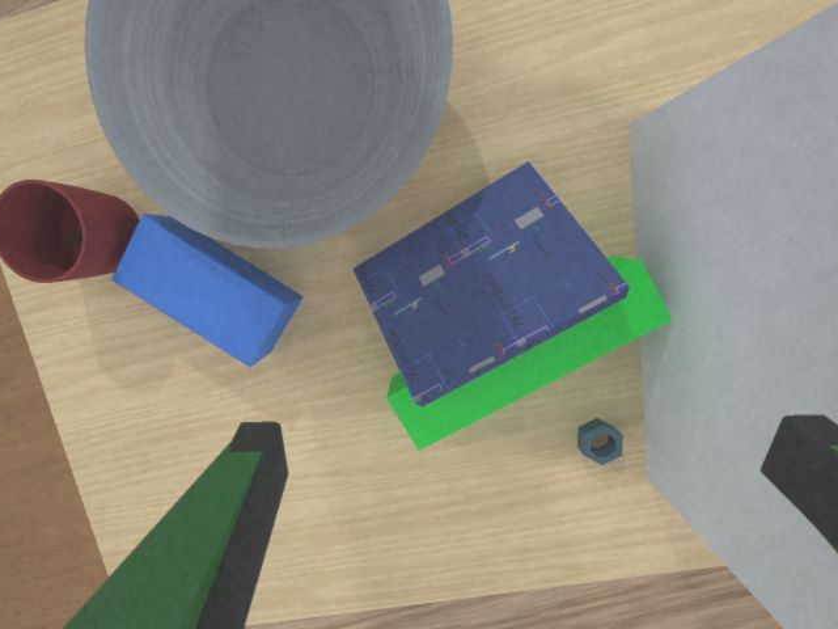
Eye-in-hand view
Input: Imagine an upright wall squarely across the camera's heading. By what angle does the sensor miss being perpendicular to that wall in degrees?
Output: 9
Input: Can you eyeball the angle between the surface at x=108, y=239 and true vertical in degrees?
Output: 2
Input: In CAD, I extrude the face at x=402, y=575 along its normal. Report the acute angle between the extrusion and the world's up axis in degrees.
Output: 0
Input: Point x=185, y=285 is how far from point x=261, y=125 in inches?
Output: 3.5
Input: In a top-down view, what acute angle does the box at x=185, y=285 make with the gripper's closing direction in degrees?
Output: 33
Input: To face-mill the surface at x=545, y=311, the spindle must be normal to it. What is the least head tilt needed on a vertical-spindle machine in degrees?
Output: 32
